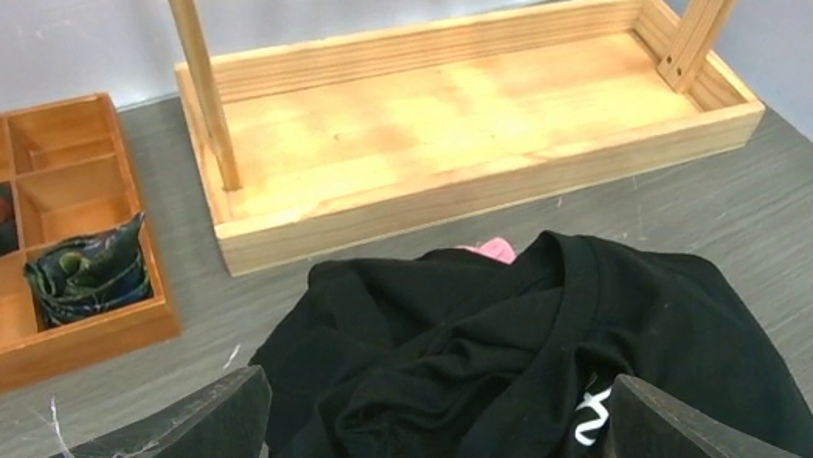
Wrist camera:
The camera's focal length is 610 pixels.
Distance from the fingertips to the black cloth at (441, 382): 13.3 centimetres.
